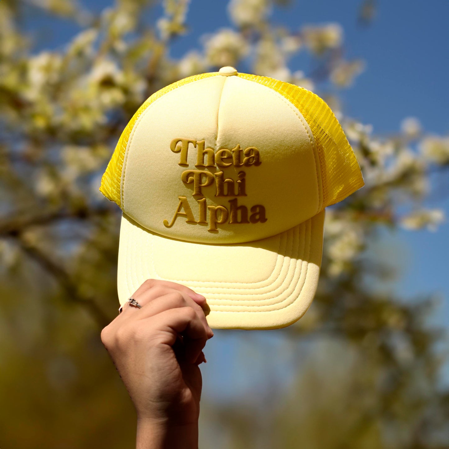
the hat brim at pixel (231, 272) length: 17.2 centimeters
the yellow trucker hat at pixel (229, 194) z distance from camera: 59.5 centimeters
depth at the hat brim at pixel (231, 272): 59.1 centimeters
